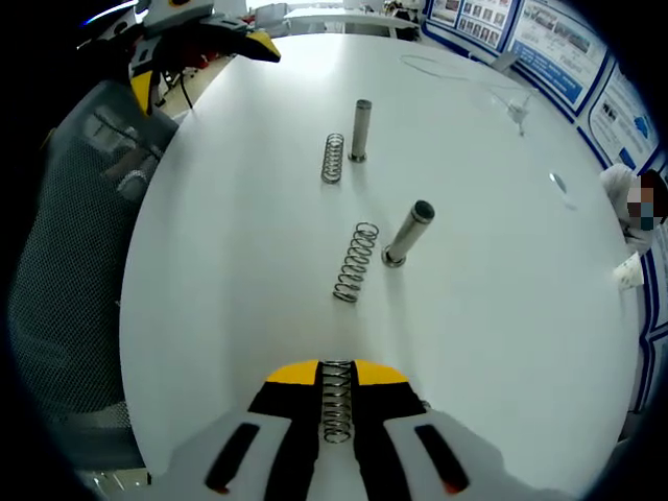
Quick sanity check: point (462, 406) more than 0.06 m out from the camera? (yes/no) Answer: Yes
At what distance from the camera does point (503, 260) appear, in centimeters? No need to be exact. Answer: 15 cm
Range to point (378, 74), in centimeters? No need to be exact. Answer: 27 cm
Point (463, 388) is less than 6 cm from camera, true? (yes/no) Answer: No
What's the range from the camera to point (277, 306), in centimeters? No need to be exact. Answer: 13 cm
